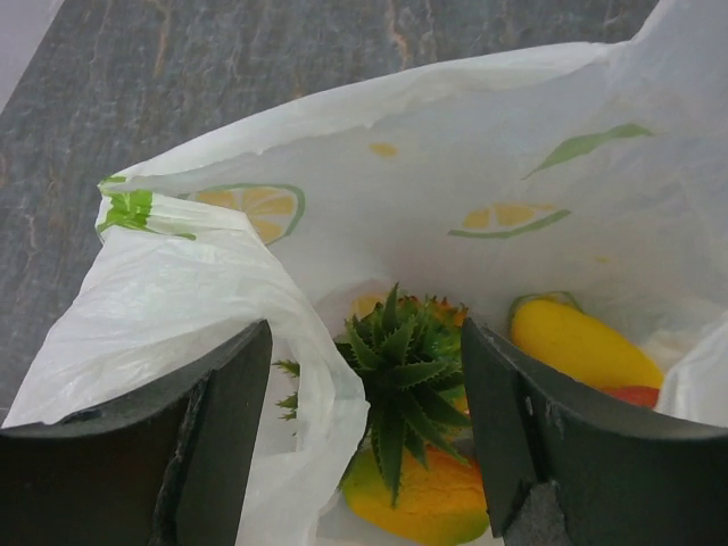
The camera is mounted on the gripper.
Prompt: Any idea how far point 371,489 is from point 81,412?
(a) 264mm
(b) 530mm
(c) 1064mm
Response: (a)

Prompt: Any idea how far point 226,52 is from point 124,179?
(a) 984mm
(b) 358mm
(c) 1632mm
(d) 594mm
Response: (b)

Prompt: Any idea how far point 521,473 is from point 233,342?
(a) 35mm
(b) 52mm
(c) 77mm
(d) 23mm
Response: (c)

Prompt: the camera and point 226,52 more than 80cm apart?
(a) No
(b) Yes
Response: (a)

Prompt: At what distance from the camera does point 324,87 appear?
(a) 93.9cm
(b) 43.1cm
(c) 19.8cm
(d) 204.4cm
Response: (b)

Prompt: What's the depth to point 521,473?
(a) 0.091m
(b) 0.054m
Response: (a)

